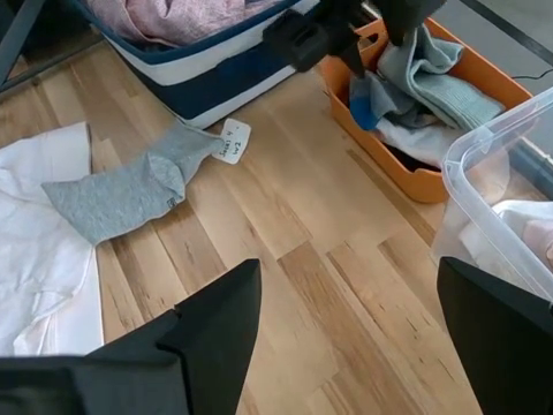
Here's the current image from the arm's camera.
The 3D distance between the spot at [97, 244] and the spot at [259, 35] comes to 0.272 m.
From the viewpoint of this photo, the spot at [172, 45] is 0.369 m away.
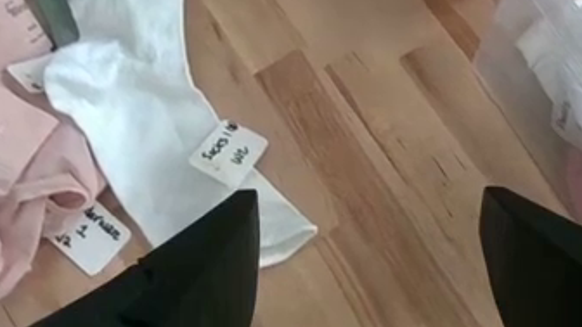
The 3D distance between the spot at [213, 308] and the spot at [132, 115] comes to 0.312 m.
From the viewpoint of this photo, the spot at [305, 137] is 0.376 m away.
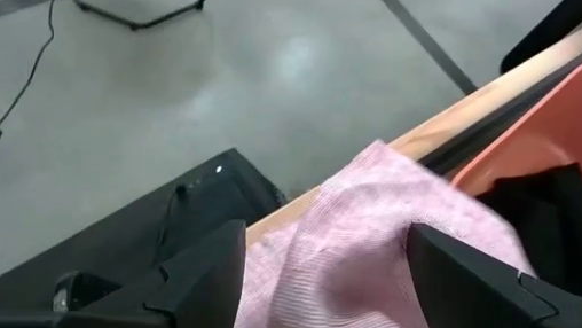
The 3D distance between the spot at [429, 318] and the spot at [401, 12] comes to 1.671 m.
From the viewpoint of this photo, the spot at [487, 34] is 1.591 m away.
